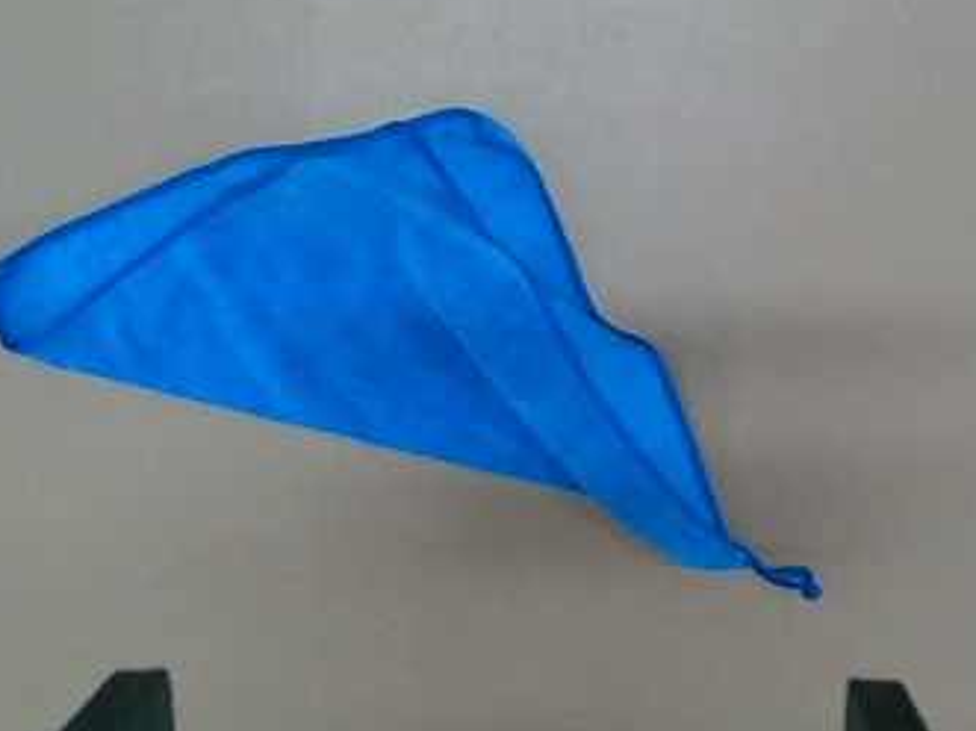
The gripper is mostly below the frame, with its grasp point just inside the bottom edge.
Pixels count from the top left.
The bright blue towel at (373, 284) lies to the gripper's left.
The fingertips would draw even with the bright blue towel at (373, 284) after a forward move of 0.379 m.
